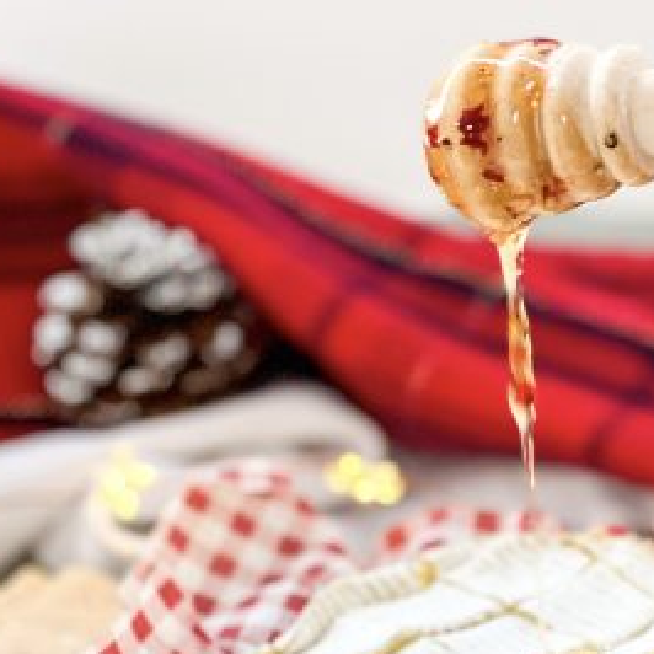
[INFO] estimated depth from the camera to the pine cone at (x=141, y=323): 72.1 centimetres
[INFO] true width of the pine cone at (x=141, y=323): 5.0 centimetres
